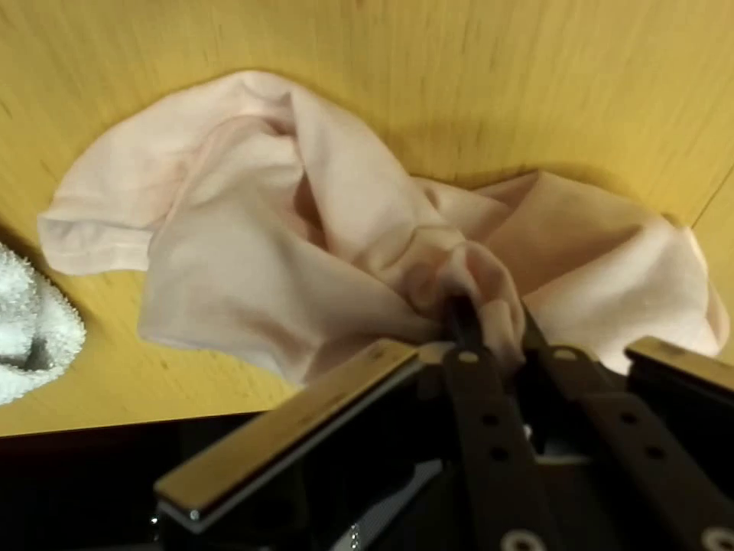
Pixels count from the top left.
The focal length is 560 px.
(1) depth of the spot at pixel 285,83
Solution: 18.6 cm
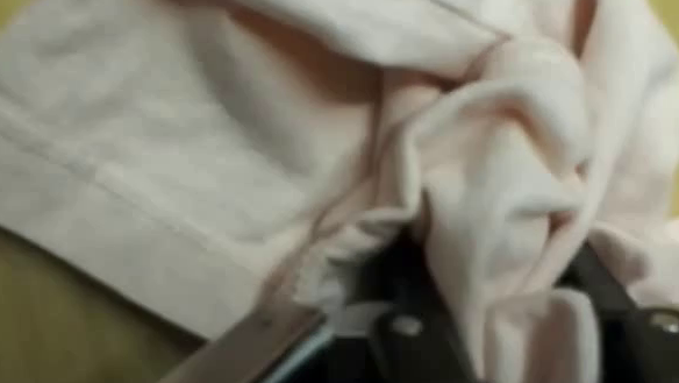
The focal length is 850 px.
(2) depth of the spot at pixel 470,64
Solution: 14.8 cm
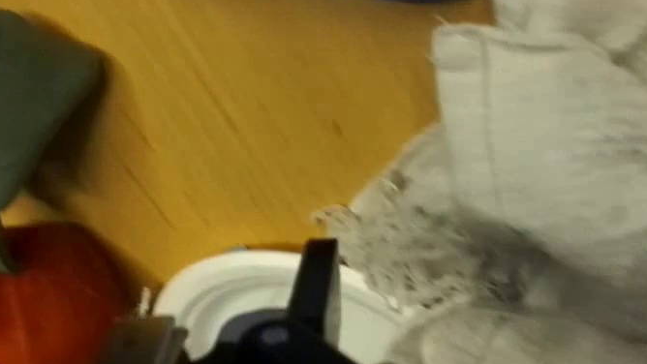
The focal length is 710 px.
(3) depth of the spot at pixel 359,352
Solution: 32.3 cm
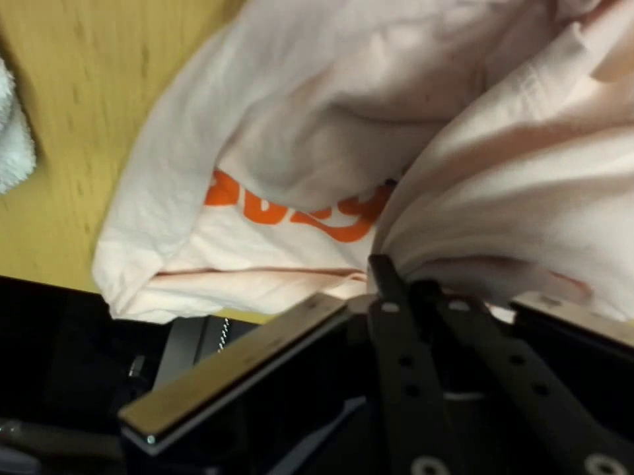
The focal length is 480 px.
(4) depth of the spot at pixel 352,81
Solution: 21.1 cm
